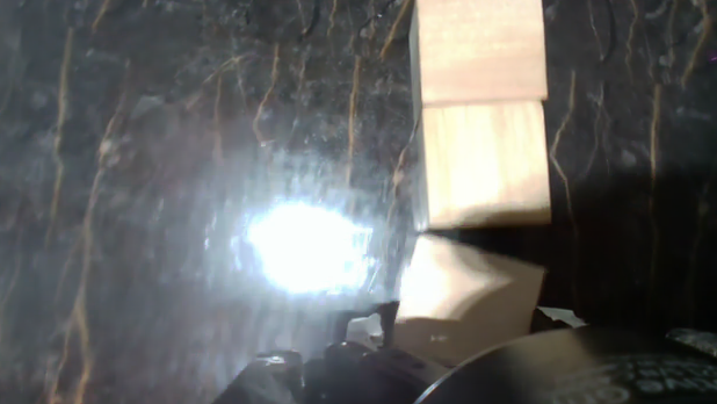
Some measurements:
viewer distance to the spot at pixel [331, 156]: 26.1 centimeters
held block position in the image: [469, 298]
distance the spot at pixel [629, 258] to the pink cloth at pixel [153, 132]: not visible
